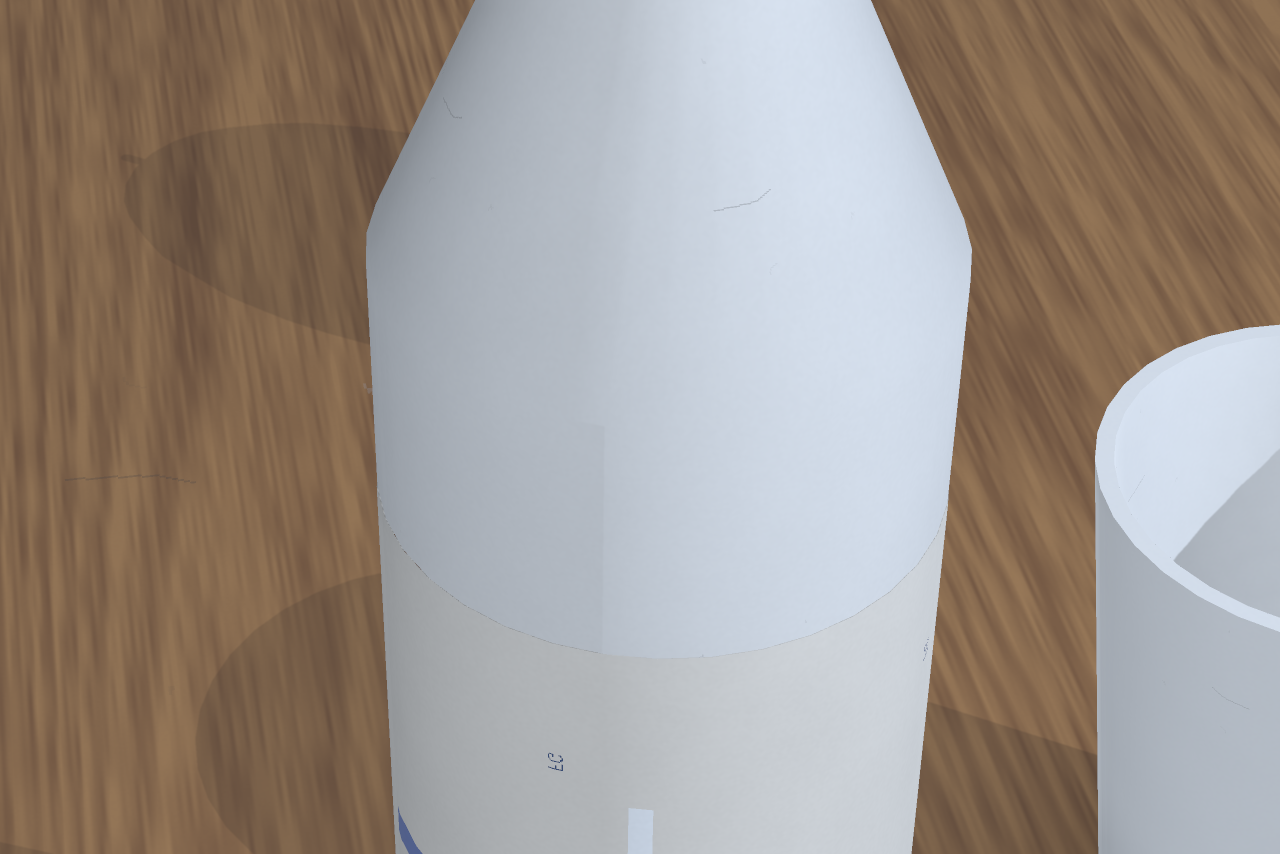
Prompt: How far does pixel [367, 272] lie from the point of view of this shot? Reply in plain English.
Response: Around 36.9 centimetres.

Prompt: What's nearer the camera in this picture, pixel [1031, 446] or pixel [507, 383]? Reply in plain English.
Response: Looks like pixel [507, 383].

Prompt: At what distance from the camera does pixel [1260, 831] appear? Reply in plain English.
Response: It's about 47.4 centimetres away.

